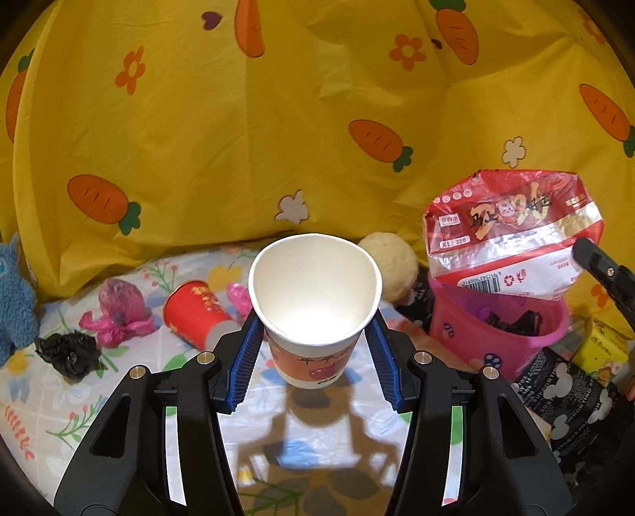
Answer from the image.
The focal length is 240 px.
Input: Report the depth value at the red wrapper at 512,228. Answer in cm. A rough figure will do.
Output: 13 cm
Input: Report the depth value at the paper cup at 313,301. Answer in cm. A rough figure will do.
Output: 14 cm
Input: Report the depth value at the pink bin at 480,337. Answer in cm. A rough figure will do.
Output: 21 cm
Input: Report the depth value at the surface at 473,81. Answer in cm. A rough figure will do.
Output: 35 cm
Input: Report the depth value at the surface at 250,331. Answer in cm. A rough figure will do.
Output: 9 cm
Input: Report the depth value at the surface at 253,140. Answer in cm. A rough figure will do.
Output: 29 cm
